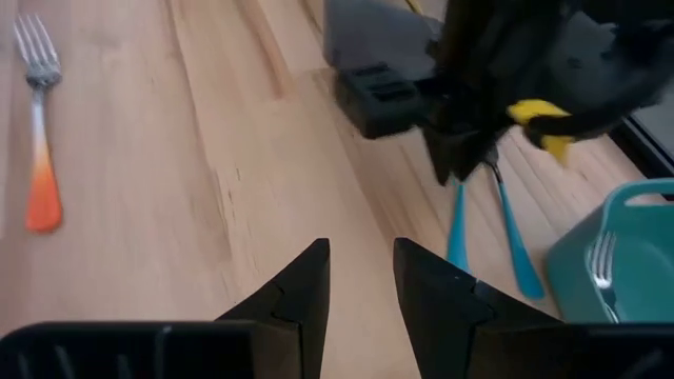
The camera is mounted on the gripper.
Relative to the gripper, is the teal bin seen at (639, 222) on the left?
No.
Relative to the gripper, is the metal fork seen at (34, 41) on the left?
Yes.
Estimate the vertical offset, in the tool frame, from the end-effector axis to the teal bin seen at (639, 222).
0.06 m down.
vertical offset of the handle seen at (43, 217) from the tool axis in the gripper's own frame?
0.04 m down.
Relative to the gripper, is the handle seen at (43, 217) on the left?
Yes.
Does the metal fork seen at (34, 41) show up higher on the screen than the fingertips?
Yes.
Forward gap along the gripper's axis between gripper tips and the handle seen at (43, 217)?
0.12 m.
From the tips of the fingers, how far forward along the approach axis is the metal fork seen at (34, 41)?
0.24 m.
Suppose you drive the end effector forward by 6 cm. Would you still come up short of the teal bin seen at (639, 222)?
Yes.
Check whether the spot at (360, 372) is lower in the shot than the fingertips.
Yes.
